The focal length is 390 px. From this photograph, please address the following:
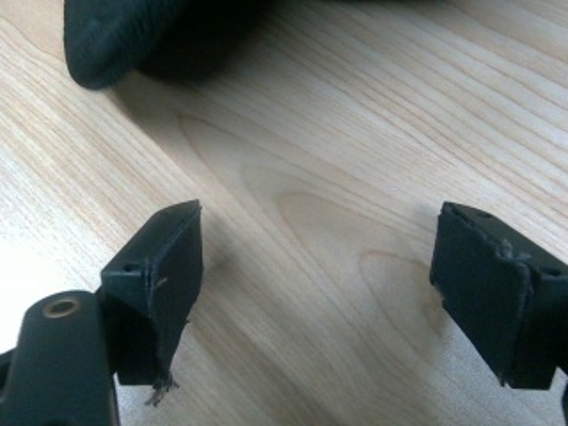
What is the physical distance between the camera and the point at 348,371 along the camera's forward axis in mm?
100

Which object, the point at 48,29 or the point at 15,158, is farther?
the point at 48,29

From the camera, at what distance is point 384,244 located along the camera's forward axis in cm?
11.5

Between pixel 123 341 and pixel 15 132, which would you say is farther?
pixel 15 132

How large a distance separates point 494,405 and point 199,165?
0.11 meters

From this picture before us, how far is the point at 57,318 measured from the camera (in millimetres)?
61

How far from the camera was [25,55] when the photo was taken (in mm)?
144

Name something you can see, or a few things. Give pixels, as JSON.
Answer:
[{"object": "cap", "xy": [144, 41]}]

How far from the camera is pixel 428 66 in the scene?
145mm

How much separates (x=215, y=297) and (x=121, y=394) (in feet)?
0.11

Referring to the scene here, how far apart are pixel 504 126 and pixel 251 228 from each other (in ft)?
0.31

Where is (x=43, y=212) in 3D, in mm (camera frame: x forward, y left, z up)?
(117, 74, 0)

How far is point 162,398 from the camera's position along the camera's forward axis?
9.6 cm

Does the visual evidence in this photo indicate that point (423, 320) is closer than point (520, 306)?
No

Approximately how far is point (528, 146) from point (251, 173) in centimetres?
9.4

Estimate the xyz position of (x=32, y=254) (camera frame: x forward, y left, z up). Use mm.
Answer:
(111, 74, -12)

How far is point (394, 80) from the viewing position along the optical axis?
142mm

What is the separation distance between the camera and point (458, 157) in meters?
0.13
